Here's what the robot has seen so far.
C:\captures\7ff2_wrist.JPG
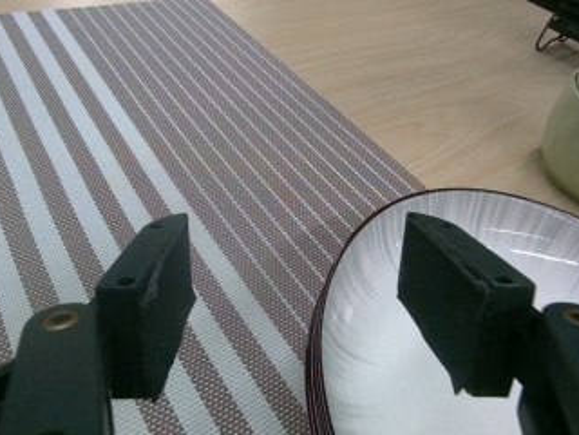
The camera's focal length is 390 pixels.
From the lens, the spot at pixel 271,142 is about 27.6 cm away.
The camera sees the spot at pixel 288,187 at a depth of 25.0 cm.
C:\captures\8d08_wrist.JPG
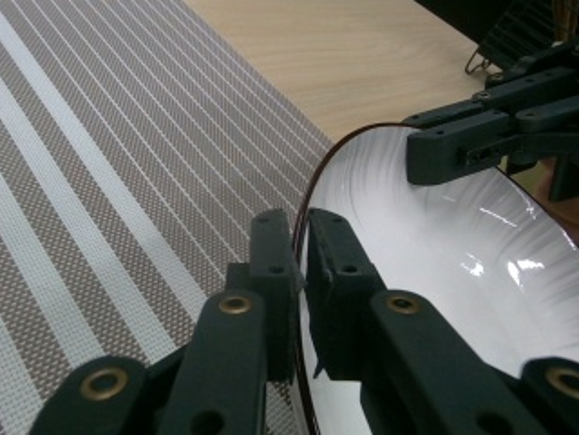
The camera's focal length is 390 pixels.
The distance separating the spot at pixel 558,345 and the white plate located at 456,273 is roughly 5.1 cm.
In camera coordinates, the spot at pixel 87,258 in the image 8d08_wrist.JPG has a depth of 15.5 cm.
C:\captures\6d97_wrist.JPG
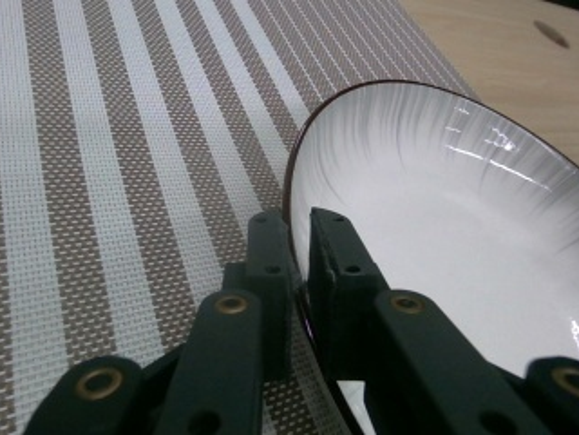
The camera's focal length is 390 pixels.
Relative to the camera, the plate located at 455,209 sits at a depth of 18.8 cm.
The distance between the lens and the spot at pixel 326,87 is 20.6 cm.
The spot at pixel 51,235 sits 10.6 cm from the camera.
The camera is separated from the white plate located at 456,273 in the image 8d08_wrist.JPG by 19.4 cm.
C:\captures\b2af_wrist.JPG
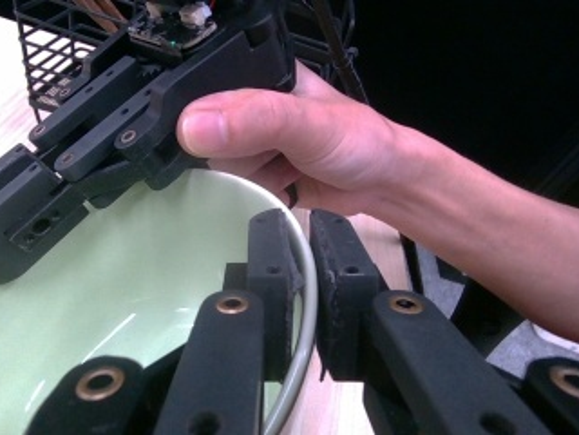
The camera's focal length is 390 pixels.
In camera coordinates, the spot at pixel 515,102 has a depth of 89.0 cm.
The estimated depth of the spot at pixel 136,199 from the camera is 15.5 cm.
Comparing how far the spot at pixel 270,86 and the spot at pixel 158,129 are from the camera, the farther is the spot at pixel 270,86.
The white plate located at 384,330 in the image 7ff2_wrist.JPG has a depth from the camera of 18.2 cm.
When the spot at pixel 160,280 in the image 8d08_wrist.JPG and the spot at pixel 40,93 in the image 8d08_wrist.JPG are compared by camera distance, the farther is the spot at pixel 40,93 in the image 8d08_wrist.JPG.
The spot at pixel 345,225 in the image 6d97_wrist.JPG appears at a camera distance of 8.8 cm.
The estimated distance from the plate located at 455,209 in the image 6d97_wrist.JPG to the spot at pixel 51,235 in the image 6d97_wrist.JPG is 16.6 cm.
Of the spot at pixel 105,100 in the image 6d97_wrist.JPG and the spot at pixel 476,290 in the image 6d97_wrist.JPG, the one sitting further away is the spot at pixel 476,290 in the image 6d97_wrist.JPG.
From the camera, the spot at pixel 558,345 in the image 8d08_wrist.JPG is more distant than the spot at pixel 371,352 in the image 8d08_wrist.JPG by 11.1 cm.
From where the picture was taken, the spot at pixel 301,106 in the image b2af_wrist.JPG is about 14.6 cm away.
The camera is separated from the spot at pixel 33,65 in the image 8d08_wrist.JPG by 21.5 cm.
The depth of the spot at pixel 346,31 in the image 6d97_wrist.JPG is 25.3 cm.
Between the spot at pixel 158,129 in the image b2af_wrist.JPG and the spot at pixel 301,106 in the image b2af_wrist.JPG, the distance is 5.5 cm.
